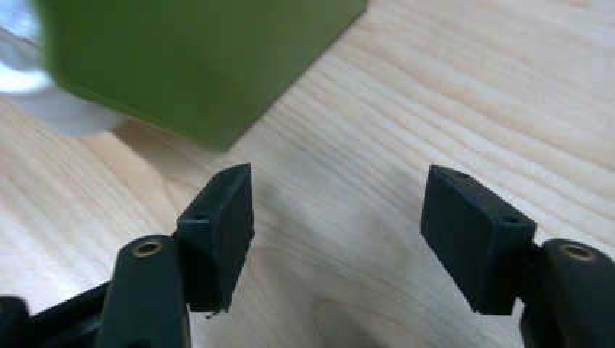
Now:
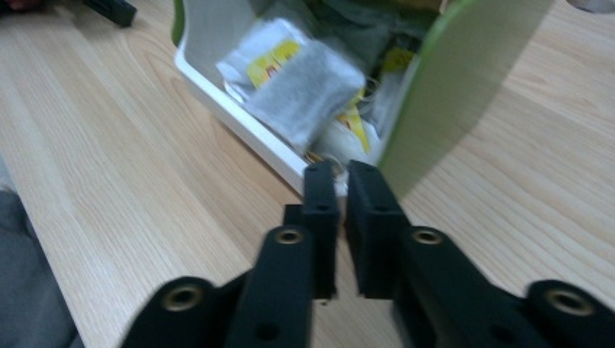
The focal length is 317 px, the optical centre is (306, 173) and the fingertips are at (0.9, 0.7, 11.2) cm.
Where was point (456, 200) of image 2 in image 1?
[334, 109]
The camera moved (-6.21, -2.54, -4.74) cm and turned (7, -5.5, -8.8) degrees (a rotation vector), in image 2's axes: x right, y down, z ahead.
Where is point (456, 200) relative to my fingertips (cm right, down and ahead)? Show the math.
Same point in image 1: (334, 109)
Lens distortion: small
Corrected for the turn = (334, 109) rotated by (-7, 5.5, 8.8) degrees = (371, 155)
Parallax in x = 371 - 456 = -85 px
Pixels from centre = 371 - 306 = 65 px
Depth = (focal length * move right - pixels from centre * move ahead) / parallax = (317 * (-6.21) - 65 * (-4.74)) / (-85) = (-1968.57 - (-308.1)) / (-85) = -1660.47 / (-85) = 19.5 cm
Right of the camera = (x - centre x) * depth / focal length = (456 - 306) * 19.5 / 317 = 9.2 cm
Down from the camera = (y - centre y) * depth / focal length = (200 - 173) * 19.5 / 317 = 1.7 cm
Offset = (right, down, depth) - fingertips = (9.2, 1.7, 19.5) - (0.9, 0.7, 11.2) = (8.3, 1.0, 8.3) cm
Would closing now pinch that exact spot? no
